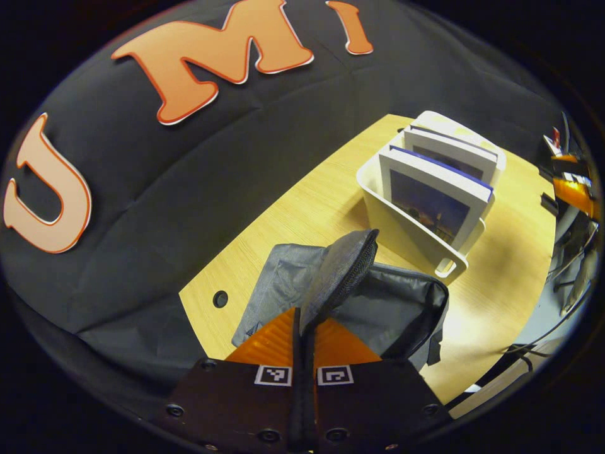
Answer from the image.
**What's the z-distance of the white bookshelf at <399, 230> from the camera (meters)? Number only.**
0.326

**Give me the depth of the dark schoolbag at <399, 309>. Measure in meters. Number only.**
0.302

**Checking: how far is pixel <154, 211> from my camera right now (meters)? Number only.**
0.353

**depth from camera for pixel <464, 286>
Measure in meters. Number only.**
0.300

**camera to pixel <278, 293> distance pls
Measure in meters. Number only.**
0.424

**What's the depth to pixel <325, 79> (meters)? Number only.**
0.399

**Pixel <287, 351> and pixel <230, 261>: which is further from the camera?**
pixel <230, 261>

